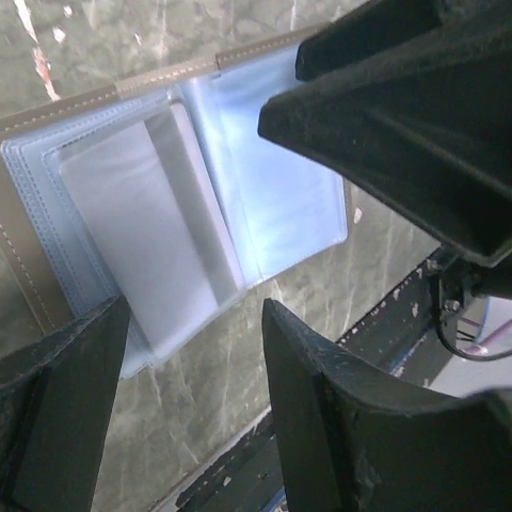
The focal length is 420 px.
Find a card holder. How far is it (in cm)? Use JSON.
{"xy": [144, 192], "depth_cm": 15.2}
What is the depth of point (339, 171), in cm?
13.1
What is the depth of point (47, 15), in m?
0.13
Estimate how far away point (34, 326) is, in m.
0.14
